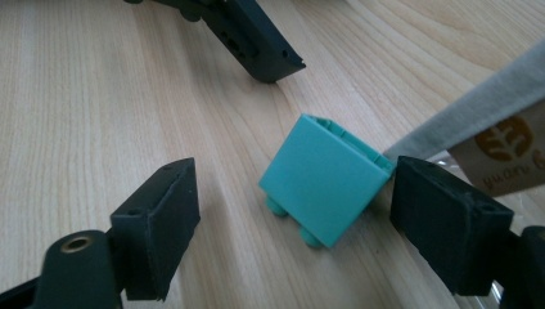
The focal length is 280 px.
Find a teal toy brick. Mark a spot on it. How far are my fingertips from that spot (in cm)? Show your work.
Where the fingertips would meet: pixel (294, 170), depth ≈ 11.2 cm
Teal toy brick: pixel (328, 173), depth ≈ 7.6 cm
Ahead = object depth - fingertip depth = 7.6 - 11.2 = -3.6 cm
Right of the fingertips ≈ 0.6 cm
Down from the fingertips ≈ -0.2 cm
Straight-line distance = sqrt(ahead^2 + right^2 + down^2) = sqrt((-3.6)^2 + 0.6^2 + (-0.2)^2) = 3.7 cm
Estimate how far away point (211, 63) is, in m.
0.14
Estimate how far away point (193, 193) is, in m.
0.09
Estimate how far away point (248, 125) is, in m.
0.12
